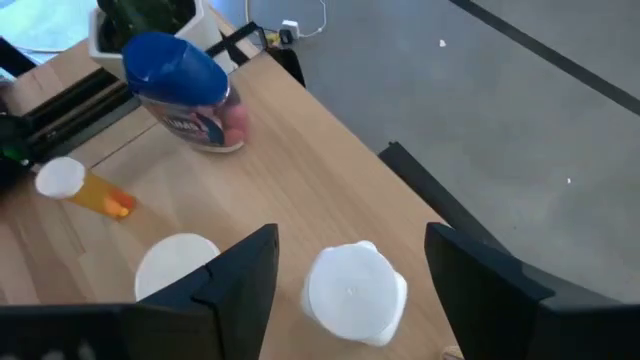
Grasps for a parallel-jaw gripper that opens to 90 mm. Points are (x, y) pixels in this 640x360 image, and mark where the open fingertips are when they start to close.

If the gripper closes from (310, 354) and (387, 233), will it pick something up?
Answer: Yes

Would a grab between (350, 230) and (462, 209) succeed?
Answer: No

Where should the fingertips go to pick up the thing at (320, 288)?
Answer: [[296, 309], [414, 276]]

